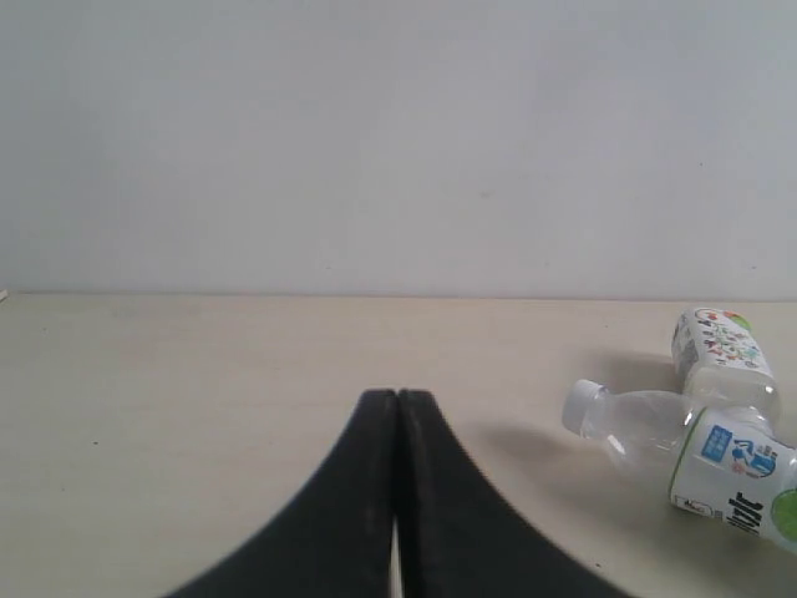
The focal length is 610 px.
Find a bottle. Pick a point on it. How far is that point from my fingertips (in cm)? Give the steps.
Where the fingertips would meet: at (404, 434), depth ≈ 12.0 cm
Bottle: at (712, 460), depth ≈ 35.2 cm
Forward = object depth - fingertip depth = 35.2 - 12.0 = 23.2 cm
Right of the fingertips ≈ 17.8 cm
Down from the fingertips ≈ 7.5 cm
Total distance = √(forward² + right² + down²) = √(23.2² + 17.8² + 7.5²) = 30.2 cm
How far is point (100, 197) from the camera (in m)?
0.640
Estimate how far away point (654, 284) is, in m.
0.720
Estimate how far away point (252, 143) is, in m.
0.618
